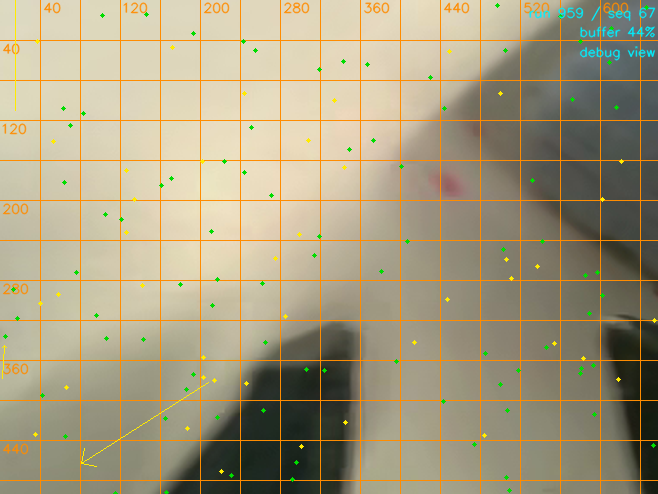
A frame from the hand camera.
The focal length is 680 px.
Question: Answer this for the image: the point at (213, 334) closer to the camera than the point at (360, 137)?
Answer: yes

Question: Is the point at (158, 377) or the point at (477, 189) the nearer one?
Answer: the point at (158, 377)

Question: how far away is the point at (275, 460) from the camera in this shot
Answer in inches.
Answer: 2.6 inches

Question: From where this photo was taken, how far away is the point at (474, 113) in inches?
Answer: 8.0 inches

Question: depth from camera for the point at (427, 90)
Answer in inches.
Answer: 8.1 inches

